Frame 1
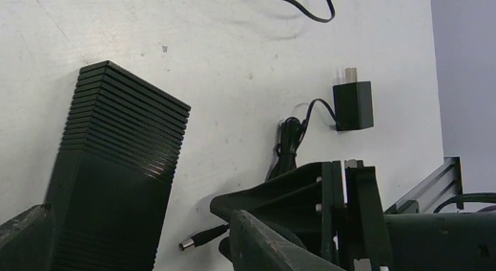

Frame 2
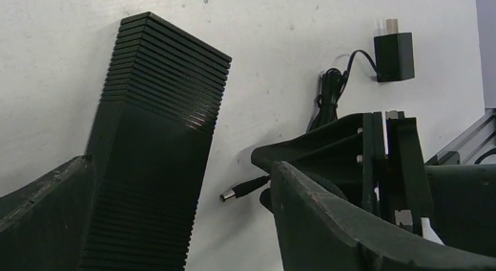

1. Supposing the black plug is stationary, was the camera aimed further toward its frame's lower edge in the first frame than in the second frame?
No.
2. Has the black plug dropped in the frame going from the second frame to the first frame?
Yes.
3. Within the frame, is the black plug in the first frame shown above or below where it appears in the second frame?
Below.
